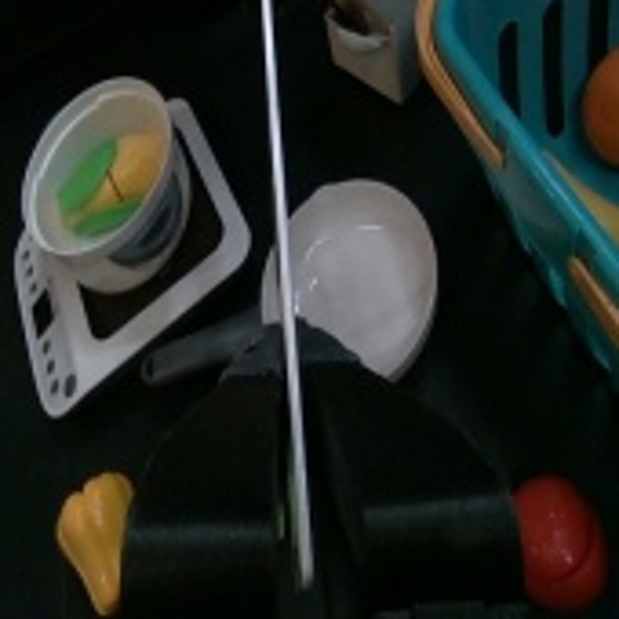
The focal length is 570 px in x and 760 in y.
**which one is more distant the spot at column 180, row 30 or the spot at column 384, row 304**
The spot at column 180, row 30.

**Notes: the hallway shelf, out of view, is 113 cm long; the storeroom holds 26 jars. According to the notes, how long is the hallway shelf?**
113 cm

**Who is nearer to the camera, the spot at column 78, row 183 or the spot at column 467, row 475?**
The spot at column 467, row 475.

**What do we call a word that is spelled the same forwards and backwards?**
A word that reads the same in both directions is called a palindrome.

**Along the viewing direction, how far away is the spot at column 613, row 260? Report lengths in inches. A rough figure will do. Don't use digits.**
Nine inches.

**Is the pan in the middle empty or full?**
It looks empty

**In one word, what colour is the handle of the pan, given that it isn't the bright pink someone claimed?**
Black

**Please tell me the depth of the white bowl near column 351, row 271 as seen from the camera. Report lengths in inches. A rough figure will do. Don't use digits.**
Sixteen inches.

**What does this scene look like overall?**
A black gripper holding a thin metallic rod reaches over a dark surface with toy-like kitchen items on it. A pale pan with a dark handle lies in the middle, with a white container on a white frame to the left and a teal basket to the right. A yellow item and a red item sit near the bottom corners.

